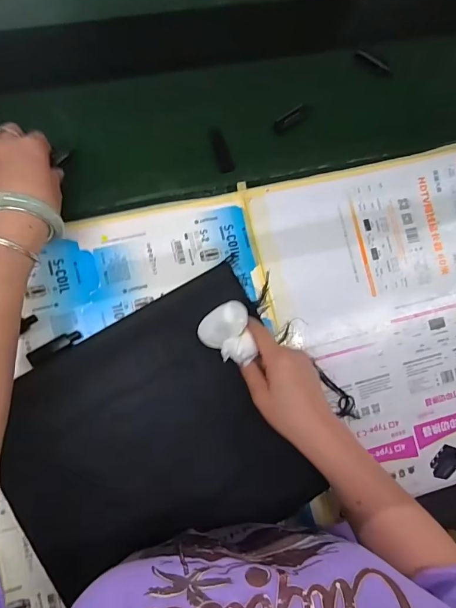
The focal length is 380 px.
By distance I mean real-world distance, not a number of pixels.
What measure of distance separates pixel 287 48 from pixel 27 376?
0.516 meters

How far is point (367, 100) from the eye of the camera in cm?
52.2

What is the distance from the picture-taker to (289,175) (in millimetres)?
475

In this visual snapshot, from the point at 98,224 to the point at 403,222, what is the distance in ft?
1.201

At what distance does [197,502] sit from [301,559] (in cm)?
13.4

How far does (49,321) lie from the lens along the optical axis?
1.333ft

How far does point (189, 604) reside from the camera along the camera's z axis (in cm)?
22.7

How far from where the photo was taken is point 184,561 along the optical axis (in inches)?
10.31

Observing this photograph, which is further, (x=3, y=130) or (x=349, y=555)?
(x=3, y=130)

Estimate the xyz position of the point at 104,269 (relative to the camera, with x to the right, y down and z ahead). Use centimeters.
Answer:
(-13.6, -3.5, 42.3)

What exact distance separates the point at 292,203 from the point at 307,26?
24.1 cm

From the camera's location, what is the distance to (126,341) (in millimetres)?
391

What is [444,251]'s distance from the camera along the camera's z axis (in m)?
0.481

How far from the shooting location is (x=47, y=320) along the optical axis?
406 millimetres

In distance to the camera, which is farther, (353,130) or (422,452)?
(353,130)

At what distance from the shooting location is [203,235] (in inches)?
17.50

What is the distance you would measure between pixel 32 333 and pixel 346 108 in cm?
47.4

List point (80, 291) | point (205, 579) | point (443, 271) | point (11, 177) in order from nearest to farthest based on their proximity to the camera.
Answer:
1. point (205, 579)
2. point (11, 177)
3. point (80, 291)
4. point (443, 271)

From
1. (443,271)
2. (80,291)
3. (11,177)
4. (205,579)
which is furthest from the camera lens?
(443,271)

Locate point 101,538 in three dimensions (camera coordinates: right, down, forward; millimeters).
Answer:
(-116, 216, 332)

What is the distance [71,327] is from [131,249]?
0.107m

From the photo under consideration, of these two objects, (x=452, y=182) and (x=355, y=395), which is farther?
(x=452, y=182)

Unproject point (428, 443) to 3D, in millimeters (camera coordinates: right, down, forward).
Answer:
(239, 168, 439)
